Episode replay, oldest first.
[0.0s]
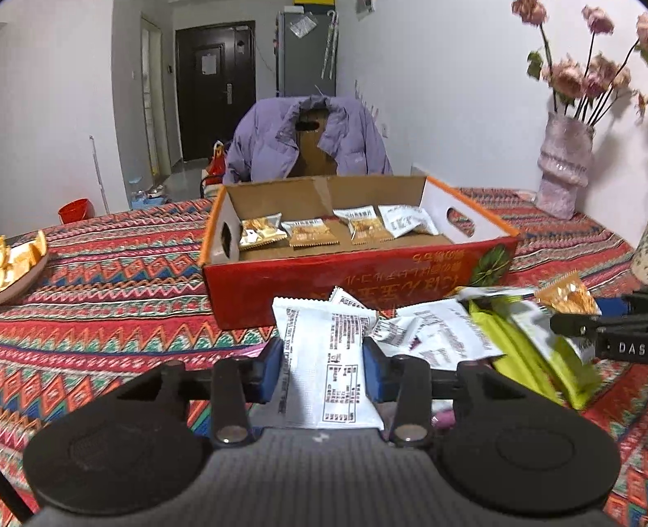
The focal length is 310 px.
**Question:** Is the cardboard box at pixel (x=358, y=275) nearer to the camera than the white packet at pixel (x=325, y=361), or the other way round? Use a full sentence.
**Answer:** Of the cardboard box at pixel (x=358, y=275) and the white packet at pixel (x=325, y=361), the one nearer the lens is the white packet.

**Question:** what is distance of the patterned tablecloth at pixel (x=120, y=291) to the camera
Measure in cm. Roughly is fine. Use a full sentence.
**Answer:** From the viewpoint of this photo, the patterned tablecloth at pixel (x=120, y=291) is 31 centimeters away.

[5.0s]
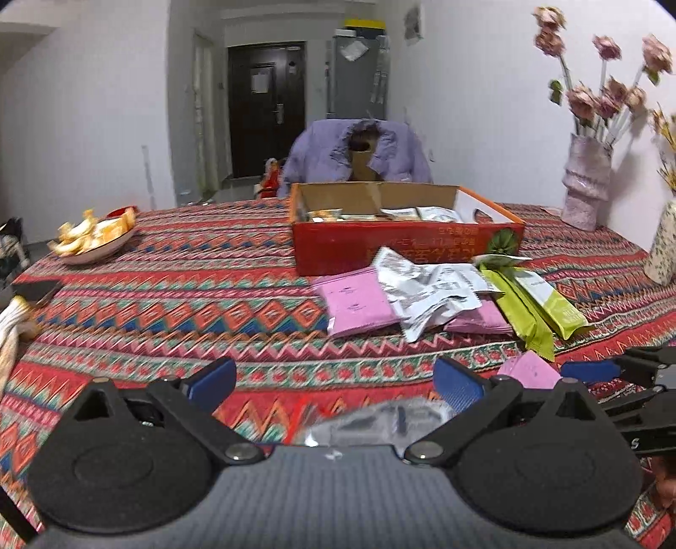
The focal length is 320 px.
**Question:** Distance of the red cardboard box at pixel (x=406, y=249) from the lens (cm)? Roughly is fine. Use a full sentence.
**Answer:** Measured from the camera, the red cardboard box at pixel (x=406, y=249) is 38 centimeters away.

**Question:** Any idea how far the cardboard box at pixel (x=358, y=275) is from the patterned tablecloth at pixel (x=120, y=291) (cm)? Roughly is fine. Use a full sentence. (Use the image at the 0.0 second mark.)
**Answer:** The 3D distance between the cardboard box at pixel (x=358, y=275) and the patterned tablecloth at pixel (x=120, y=291) comes to 28 centimeters.

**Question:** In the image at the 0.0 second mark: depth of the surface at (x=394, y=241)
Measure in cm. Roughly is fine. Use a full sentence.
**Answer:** As far as I can tell, the surface at (x=394, y=241) is 42 centimeters from the camera.

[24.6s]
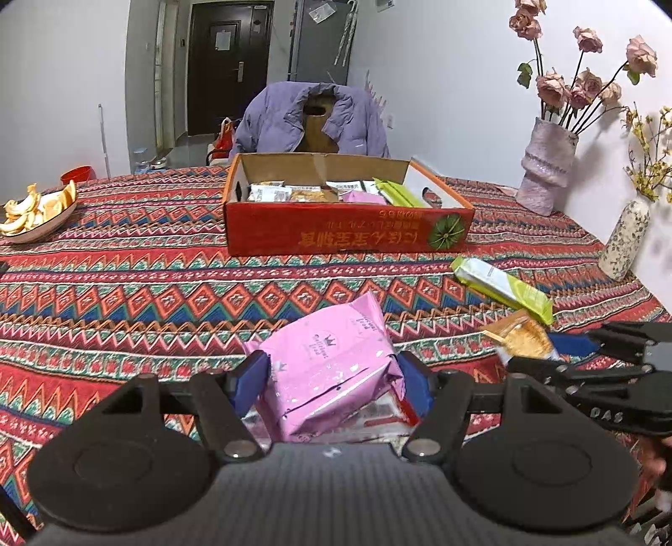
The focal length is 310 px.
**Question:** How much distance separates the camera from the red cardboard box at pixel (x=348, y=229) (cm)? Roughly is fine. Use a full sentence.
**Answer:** In camera coordinates, the red cardboard box at pixel (x=348, y=229) has a depth of 37 centimeters.

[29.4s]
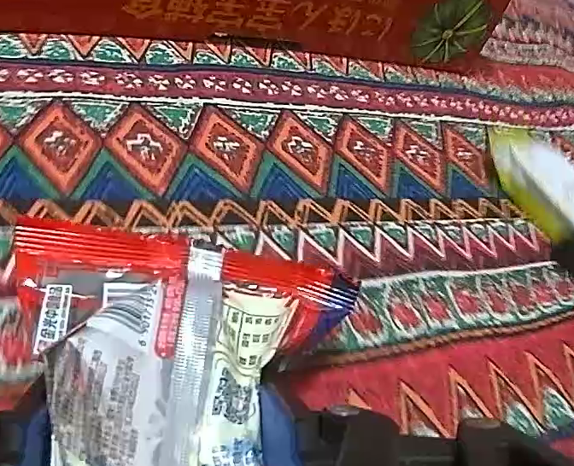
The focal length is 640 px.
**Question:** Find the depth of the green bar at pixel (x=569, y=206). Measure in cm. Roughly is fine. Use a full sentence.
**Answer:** In camera coordinates, the green bar at pixel (x=569, y=206) has a depth of 31 centimeters.

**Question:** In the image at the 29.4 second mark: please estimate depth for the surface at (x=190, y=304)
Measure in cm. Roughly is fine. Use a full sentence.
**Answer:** The surface at (x=190, y=304) is at a depth of 15 centimeters.

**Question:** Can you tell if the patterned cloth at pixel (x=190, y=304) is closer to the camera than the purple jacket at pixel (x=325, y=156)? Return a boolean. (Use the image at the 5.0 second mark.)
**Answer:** True

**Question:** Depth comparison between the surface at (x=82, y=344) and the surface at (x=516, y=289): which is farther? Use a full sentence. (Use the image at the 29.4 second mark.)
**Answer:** Given the surface at (x=82, y=344) and the surface at (x=516, y=289), the farther one from the lens is the surface at (x=516, y=289).

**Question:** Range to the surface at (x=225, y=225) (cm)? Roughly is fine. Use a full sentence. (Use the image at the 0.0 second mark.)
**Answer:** The image puts the surface at (x=225, y=225) at a depth of 35 centimeters.

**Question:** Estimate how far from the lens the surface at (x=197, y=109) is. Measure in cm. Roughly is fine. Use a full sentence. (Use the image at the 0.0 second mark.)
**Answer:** The camera sees the surface at (x=197, y=109) at a depth of 385 centimeters.

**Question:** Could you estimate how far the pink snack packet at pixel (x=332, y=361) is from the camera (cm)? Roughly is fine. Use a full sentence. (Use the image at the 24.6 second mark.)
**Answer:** Relative to the camera, the pink snack packet at pixel (x=332, y=361) sits at a depth of 14 centimeters.

